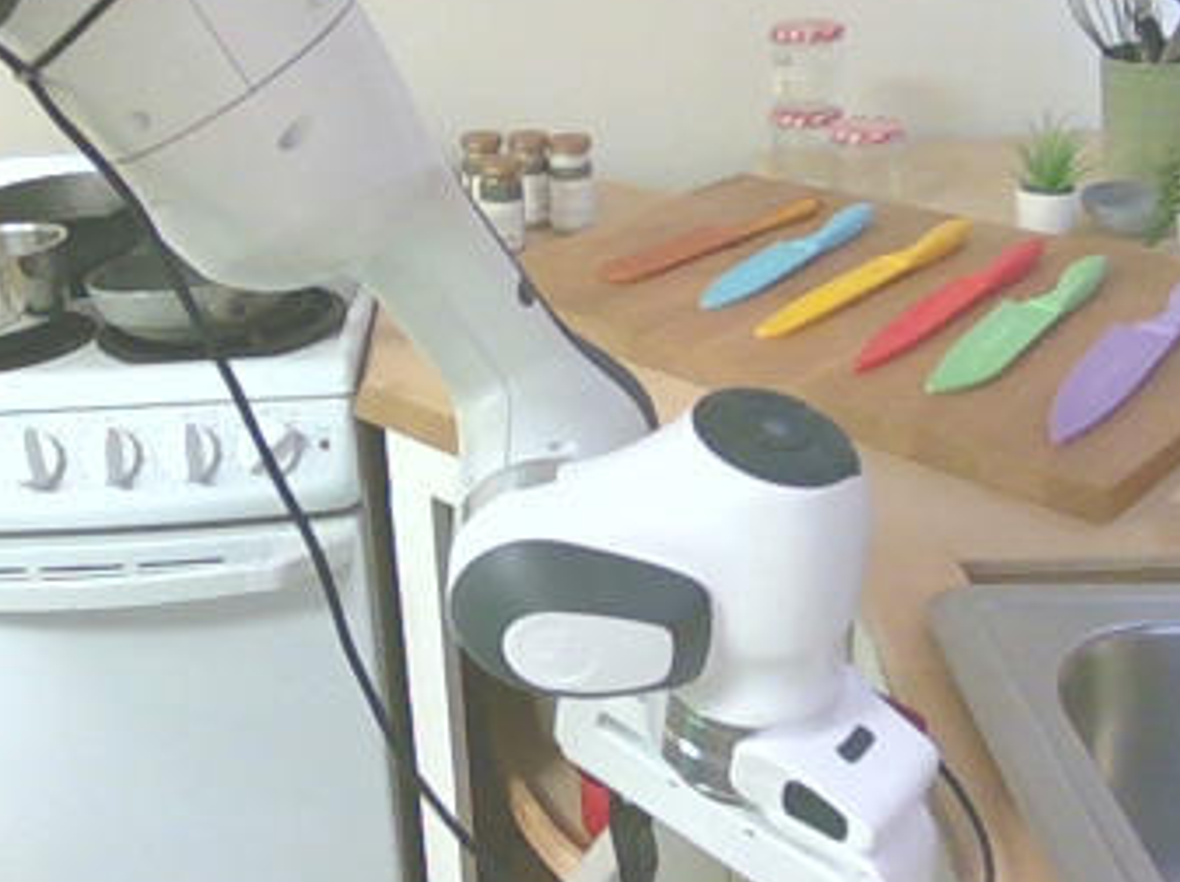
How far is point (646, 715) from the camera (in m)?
0.671
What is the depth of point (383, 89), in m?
0.475
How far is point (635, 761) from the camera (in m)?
0.693
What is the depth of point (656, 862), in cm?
74.5
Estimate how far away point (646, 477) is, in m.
0.556
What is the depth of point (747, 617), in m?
0.560
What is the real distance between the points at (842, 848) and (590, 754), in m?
0.154
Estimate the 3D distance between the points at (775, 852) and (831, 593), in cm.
16.2
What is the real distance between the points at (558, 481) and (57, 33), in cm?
27.1
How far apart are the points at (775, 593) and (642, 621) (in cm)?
5.5
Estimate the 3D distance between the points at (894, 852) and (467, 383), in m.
0.279
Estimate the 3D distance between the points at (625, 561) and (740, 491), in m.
0.054
